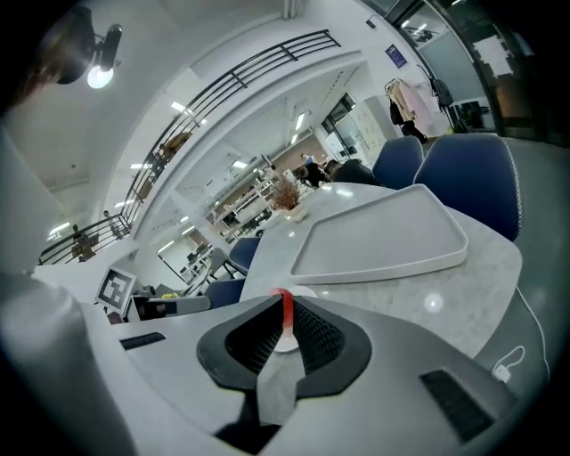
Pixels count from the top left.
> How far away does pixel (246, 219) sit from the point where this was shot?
roughly 281cm
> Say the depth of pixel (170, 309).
roughly 15cm
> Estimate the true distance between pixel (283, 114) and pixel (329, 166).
roughly 274cm
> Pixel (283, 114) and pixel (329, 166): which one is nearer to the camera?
pixel (329, 166)
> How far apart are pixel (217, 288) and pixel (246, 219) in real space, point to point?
roughly 239cm
